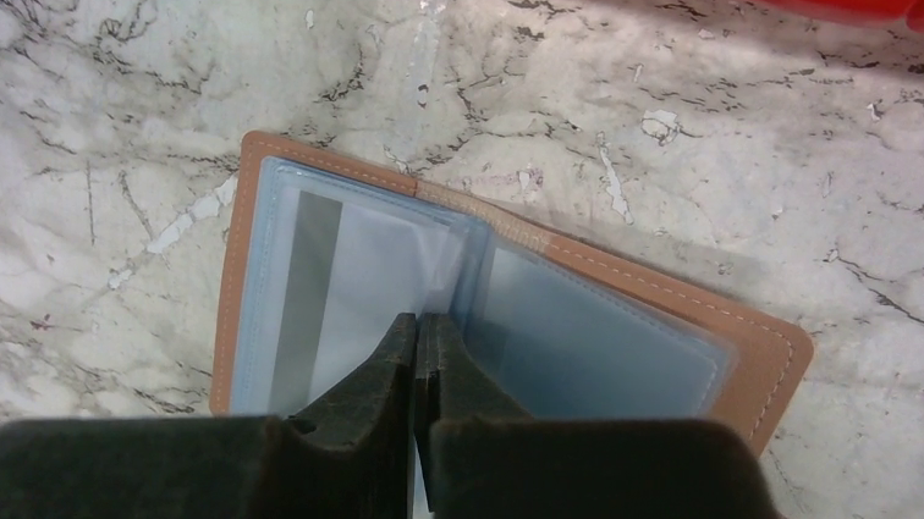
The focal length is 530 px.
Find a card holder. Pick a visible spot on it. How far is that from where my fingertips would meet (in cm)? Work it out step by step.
Where the fingertips would meet: pixel (424, 324), depth ≈ 14.9 cm
Card holder: pixel (605, 341), depth ≈ 13.3 cm
Forward = object depth − fingertip depth = 13.3 − 14.9 = -1.6 cm
Right of the fingertips ≈ 4.6 cm
Down from the fingertips ≈ 0.2 cm
Distance = √(forward² + right² + down²) = √((-1.6)² + 4.6² + 0.2²) = 4.9 cm
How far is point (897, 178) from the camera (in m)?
0.111
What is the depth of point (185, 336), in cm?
19.5
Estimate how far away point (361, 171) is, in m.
0.154
